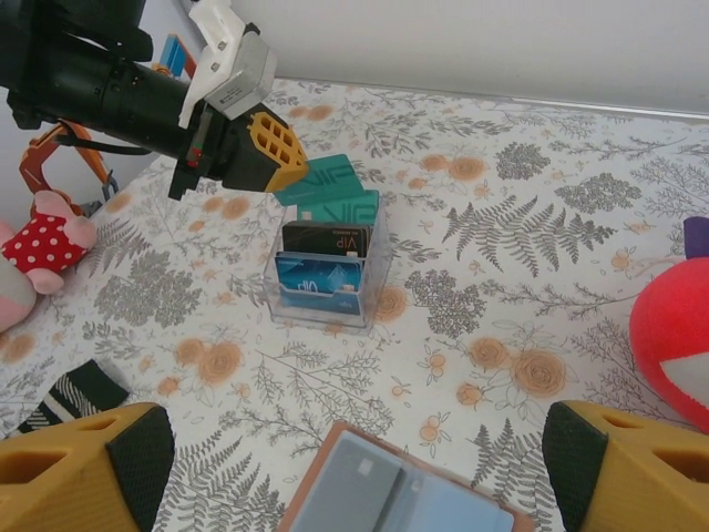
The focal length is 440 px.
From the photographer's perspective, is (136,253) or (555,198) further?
(136,253)

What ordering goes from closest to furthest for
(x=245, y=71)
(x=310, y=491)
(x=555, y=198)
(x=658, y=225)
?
(x=245, y=71) < (x=310, y=491) < (x=658, y=225) < (x=555, y=198)

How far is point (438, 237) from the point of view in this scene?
452 mm

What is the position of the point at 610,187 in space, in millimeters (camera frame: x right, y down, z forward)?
(254, -77, 432)

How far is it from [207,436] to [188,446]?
1.8cm

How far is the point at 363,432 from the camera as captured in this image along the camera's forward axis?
0.350m

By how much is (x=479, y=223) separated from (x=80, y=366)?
0.440 metres

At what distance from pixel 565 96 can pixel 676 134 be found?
155 mm

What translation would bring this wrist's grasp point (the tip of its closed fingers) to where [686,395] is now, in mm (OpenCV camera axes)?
(190, 41, 156)

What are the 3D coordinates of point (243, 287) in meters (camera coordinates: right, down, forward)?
(-0.124, 0.025, 0.483)

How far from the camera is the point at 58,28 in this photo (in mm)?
272

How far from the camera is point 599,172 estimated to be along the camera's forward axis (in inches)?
17.60

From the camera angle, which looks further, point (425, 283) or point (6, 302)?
point (6, 302)

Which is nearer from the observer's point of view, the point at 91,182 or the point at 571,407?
the point at 571,407

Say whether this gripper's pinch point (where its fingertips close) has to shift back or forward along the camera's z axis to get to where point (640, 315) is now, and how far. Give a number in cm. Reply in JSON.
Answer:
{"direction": "forward", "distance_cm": 18.6}

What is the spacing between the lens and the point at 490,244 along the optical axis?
430 millimetres

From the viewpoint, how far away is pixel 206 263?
0.522 m

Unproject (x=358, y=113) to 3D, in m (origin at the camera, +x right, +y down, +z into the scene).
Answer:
(0.004, -0.218, 0.626)

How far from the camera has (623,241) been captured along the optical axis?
15.46 inches

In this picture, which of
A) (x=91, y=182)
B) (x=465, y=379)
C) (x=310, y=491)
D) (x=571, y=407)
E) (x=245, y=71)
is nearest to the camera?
(x=571, y=407)

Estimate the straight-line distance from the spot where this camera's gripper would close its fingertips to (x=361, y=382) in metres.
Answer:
0.293

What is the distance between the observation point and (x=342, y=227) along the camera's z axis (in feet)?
1.344

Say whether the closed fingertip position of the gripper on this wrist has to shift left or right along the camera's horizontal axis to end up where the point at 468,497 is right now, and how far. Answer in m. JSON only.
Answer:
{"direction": "right", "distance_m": 0.077}

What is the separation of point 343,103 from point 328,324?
1.239 ft

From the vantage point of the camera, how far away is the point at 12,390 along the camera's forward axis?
0.481m

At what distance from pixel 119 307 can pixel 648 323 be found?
0.525 m

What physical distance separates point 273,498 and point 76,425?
0.986 feet
